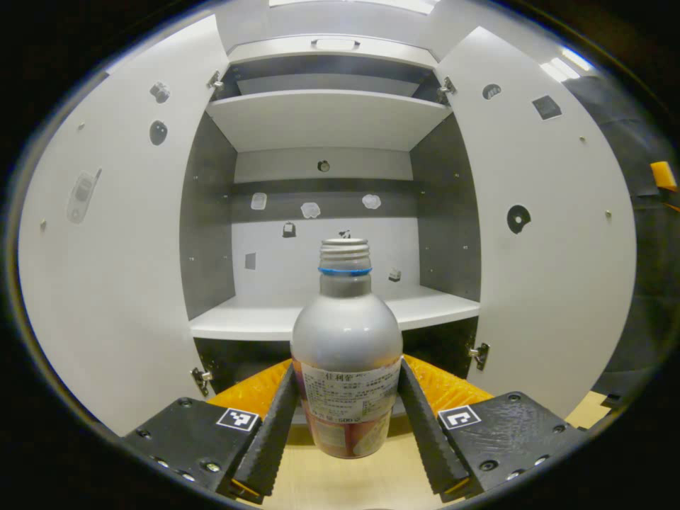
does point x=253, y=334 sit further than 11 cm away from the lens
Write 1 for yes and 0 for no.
1
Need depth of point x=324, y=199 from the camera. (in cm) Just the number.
54.8
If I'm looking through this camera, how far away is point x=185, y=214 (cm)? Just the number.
28.9
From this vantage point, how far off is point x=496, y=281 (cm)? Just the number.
27.0
